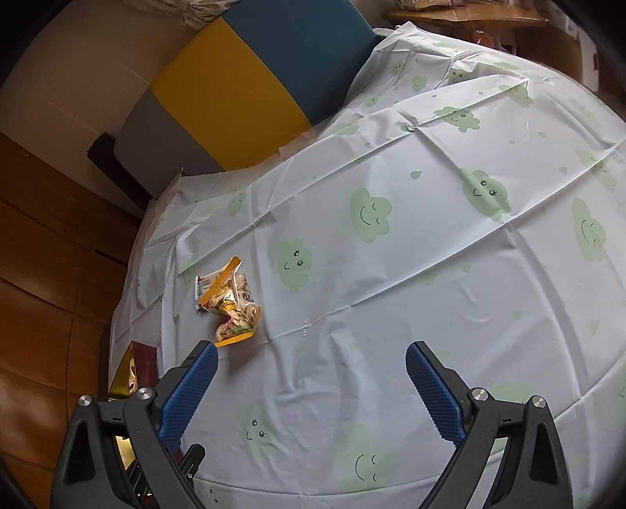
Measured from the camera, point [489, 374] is 0.130 m away.
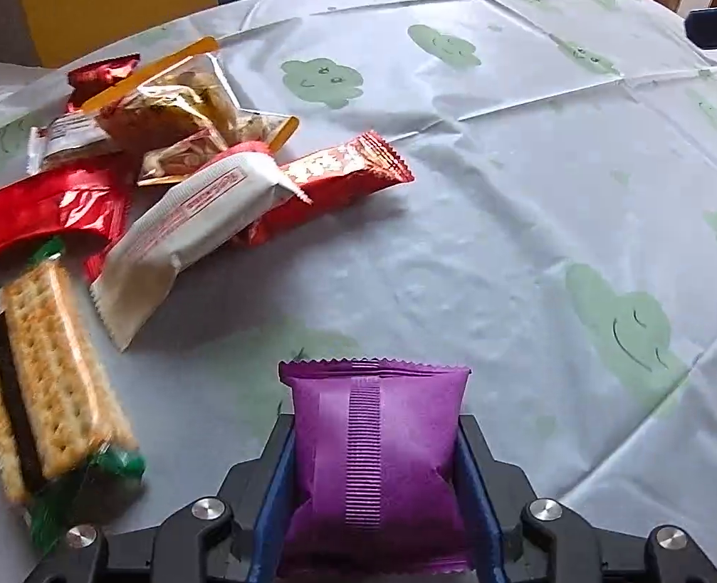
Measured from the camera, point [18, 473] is 0.096 m away.
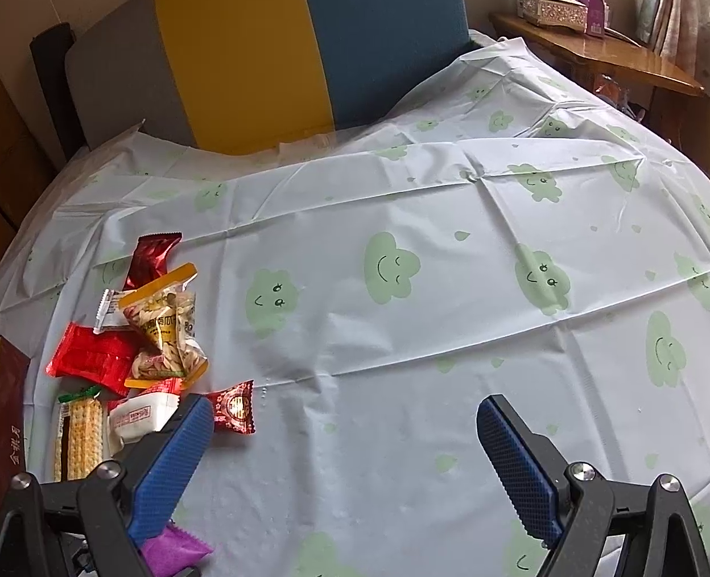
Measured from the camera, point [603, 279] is 0.236 m away.
